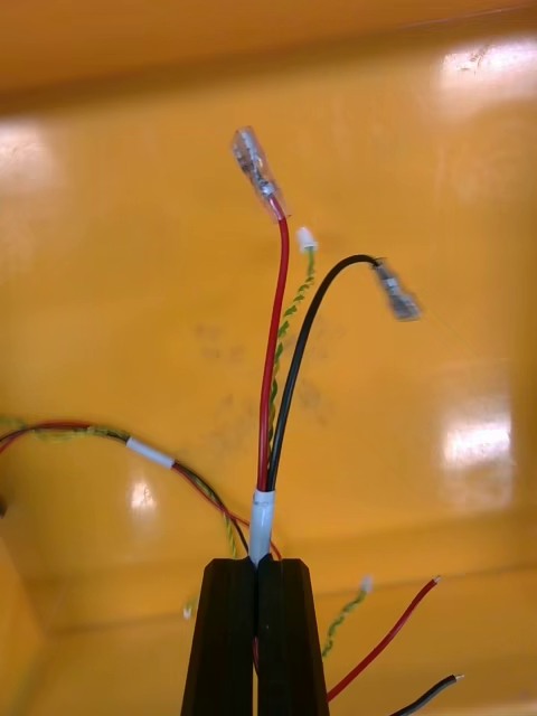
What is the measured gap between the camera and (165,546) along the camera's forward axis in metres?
0.233

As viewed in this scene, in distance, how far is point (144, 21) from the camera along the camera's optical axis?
12.3 centimetres

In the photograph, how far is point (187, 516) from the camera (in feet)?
0.742

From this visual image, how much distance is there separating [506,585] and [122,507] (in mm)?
217

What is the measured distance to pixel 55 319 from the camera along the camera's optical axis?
185 mm

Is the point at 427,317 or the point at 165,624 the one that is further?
the point at 165,624

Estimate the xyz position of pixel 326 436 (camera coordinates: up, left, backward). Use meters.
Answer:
(-0.038, -0.032, -0.213)

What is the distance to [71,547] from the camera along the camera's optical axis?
0.757 feet

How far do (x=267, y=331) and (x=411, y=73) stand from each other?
4.34 inches

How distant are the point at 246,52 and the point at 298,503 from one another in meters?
0.198

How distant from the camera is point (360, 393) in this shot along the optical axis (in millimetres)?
206

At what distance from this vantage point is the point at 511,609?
23.6 cm

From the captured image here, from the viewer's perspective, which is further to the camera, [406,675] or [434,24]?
[406,675]

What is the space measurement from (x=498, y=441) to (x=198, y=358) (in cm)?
15.5

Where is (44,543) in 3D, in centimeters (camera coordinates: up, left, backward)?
(-9.7, 11.2, -22.8)

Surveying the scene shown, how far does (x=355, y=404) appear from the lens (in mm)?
208

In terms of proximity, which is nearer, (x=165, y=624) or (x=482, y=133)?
(x=482, y=133)

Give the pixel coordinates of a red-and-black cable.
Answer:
(273, 368)
